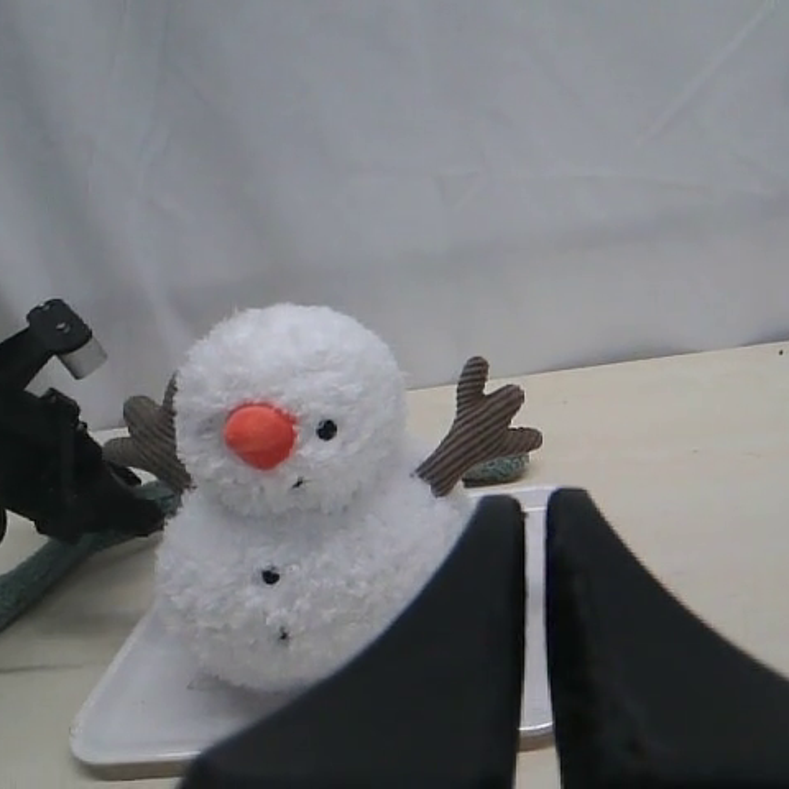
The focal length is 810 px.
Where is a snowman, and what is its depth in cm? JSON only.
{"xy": [318, 518], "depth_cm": 36.4}
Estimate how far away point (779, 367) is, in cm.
65.3
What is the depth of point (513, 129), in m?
0.64
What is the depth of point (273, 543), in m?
0.37
